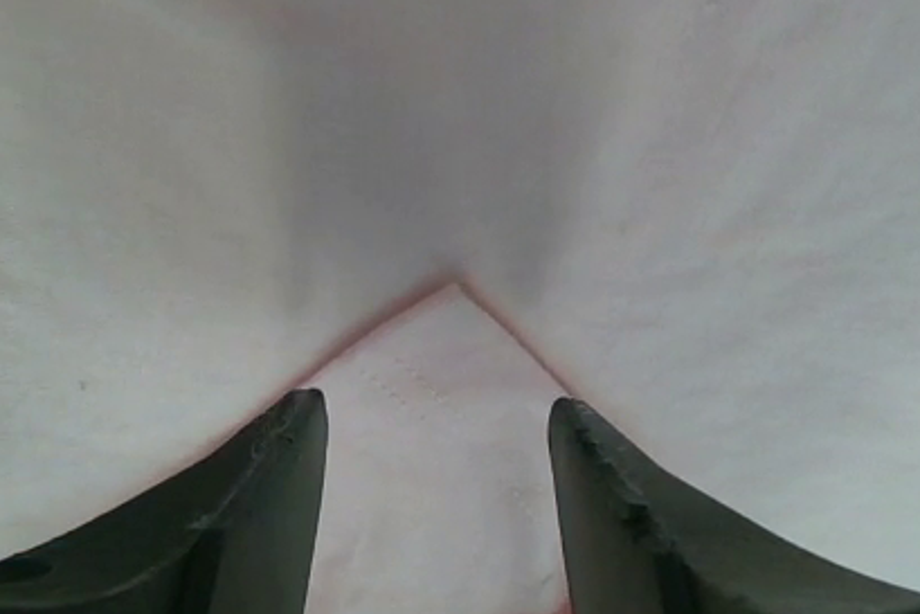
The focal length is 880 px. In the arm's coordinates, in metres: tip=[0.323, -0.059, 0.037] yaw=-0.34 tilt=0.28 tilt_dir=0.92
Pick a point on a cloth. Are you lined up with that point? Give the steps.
Cloth: at (747, 73)
Going straight down, the gripper lands at: (427, 328)
Error right in the image ≈ 0.053 m
Error up in the image ≈ 0.051 m
Image right, in the arm's axes = (cos(yaw), sin(yaw)) = (cos(-0.34), sin(-0.34)) = (0.943, -0.333)
Image up, in the arm's axes = (-sin(yaw), cos(yaw)) = (0.333, 0.943)
Move = error right · image right + error up · image up = 0.053 · (0.943, -0.333) + 0.051 · (0.333, 0.943) = (0.067, 0.030) m
New position = tip + move = (0.323, -0.059) + (0.067, 0.030) = (0.390, -0.029) m
Length of the move = √(0.067² + 0.030²) = 0.073 m
Lined up (within 0.02 m)? 0.073 ≥ 0.02, so no
